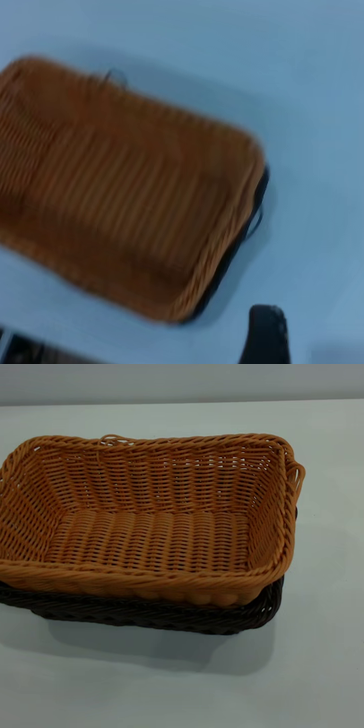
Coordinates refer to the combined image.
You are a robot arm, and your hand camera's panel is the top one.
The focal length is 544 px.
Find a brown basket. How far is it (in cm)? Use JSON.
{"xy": [104, 191], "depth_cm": 61.0}
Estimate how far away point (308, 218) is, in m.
0.569
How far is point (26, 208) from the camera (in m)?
0.621
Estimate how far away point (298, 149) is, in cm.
58.8
